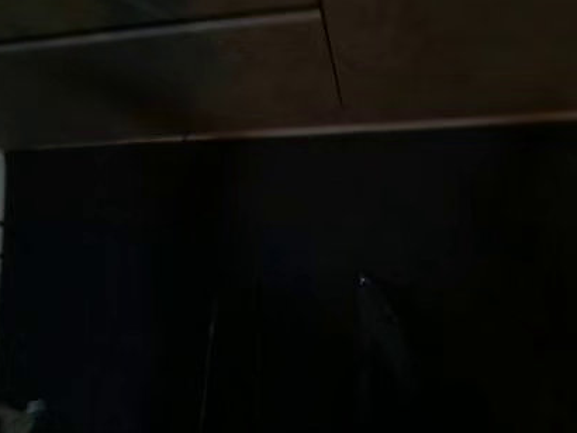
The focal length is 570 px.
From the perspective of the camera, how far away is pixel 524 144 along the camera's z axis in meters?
0.62

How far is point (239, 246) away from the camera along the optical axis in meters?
0.66

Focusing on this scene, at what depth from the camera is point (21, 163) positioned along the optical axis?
0.73m

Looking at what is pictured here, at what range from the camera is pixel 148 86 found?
52.1cm

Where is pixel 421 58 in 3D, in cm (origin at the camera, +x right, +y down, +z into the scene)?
(10.8, -13.0, 46.8)

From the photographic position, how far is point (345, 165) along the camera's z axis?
0.65 meters

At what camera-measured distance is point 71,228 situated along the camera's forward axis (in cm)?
70.8

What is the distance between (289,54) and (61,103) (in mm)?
253

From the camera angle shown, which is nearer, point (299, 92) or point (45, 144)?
point (299, 92)

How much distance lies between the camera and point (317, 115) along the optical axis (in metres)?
0.62

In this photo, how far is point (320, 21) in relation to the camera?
1.324 feet

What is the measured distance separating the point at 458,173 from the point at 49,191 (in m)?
0.50

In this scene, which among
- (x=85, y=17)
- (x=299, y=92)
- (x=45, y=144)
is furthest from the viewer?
(x=45, y=144)

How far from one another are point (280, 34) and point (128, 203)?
35.4cm

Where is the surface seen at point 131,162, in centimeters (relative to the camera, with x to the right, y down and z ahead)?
(-19.6, -6.8, 70.2)

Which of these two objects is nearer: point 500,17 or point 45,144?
point 500,17

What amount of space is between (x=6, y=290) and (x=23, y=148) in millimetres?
186

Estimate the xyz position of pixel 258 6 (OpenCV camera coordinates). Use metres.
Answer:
(-0.020, -0.142, 0.380)

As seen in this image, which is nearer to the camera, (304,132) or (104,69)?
(104,69)

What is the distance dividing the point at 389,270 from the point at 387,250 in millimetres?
21

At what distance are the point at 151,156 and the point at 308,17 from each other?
35.8 cm

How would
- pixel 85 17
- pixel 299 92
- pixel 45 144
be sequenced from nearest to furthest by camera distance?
pixel 85 17, pixel 299 92, pixel 45 144

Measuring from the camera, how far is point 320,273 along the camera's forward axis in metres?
0.64
